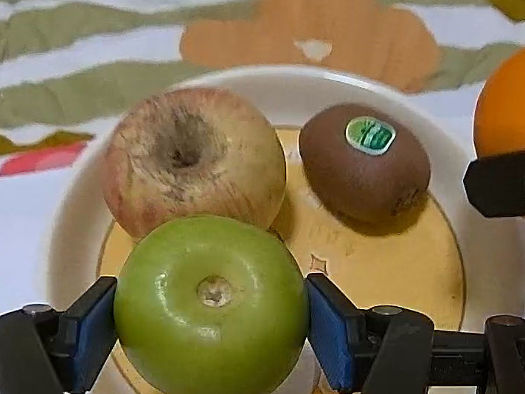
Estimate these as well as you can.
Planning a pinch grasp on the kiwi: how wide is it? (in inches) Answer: 2.3 inches
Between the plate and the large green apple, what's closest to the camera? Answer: the large green apple
